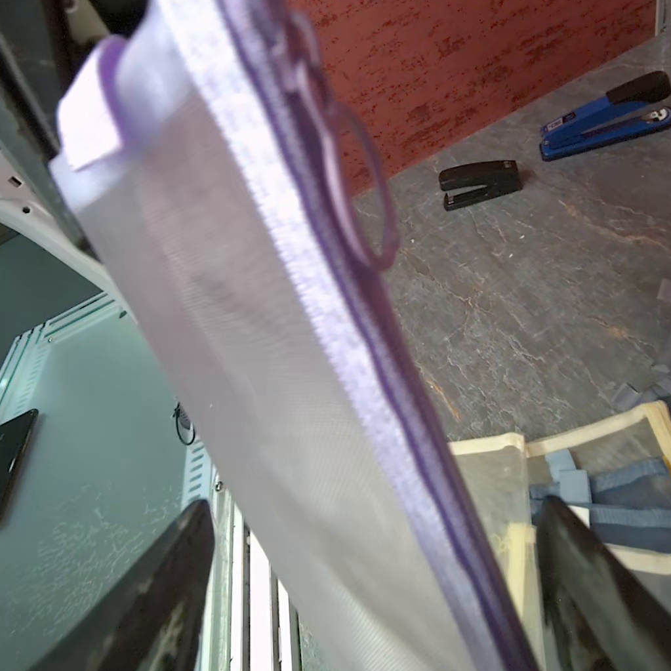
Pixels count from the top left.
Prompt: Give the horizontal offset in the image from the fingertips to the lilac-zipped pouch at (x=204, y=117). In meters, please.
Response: Just about 0.023 m left.

